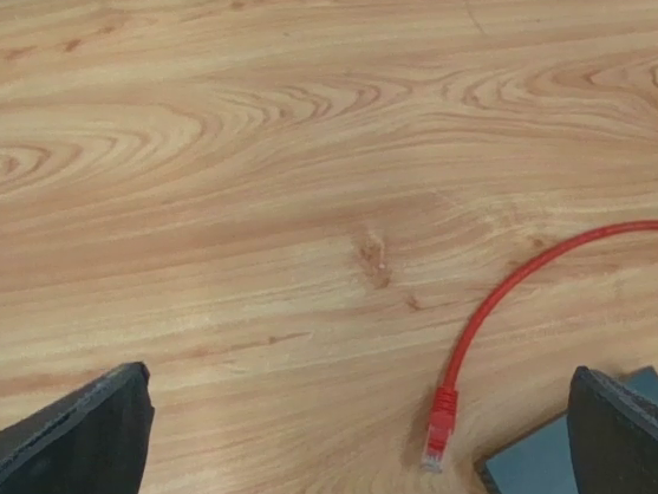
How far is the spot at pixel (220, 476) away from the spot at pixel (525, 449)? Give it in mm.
Approx. 150 millimetres

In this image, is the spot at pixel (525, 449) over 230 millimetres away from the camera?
Yes

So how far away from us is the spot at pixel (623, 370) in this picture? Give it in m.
Approx. 0.399 metres

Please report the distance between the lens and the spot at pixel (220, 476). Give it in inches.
Approx. 14.8 inches

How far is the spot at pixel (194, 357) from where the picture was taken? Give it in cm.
Approx. 39.4 centimetres

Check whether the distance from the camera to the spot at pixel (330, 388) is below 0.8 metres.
Yes

